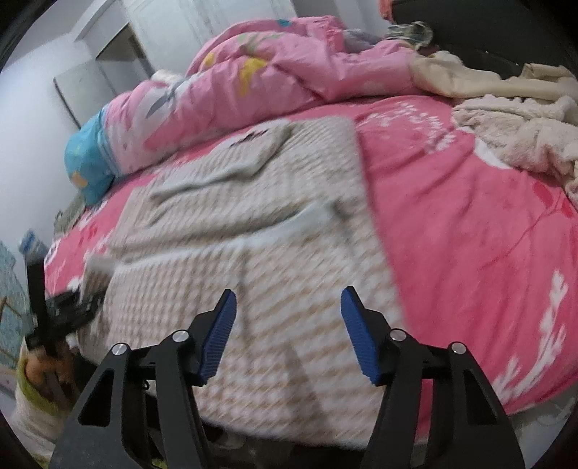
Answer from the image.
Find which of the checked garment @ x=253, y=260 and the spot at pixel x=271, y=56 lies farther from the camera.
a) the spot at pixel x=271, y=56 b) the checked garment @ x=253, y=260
a)
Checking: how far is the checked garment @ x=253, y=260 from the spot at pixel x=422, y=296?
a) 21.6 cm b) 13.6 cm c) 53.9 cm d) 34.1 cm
b)
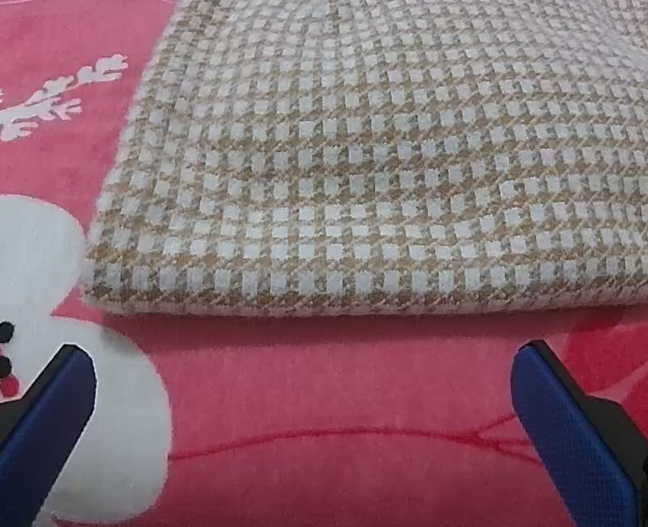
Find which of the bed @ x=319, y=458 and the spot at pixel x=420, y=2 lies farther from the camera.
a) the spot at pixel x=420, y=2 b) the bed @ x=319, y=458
a)
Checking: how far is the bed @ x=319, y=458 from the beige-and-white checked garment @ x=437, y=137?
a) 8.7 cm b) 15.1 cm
b)
